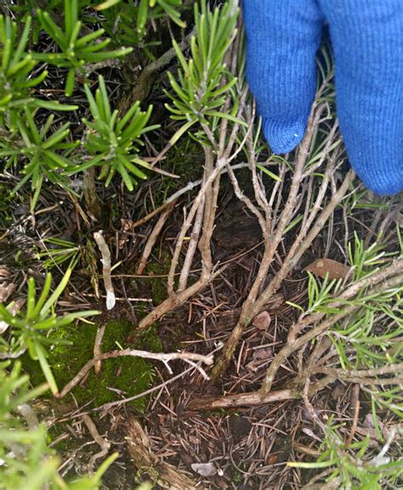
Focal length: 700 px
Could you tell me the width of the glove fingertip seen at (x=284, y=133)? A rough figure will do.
14 mm
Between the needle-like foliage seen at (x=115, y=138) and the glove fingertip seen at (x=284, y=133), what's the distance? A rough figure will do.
63 mm
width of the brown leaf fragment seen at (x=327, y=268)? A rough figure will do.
8 mm
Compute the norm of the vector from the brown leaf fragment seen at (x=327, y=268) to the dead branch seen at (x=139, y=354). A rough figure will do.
89 mm
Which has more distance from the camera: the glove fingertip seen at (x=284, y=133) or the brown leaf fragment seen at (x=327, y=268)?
The brown leaf fragment
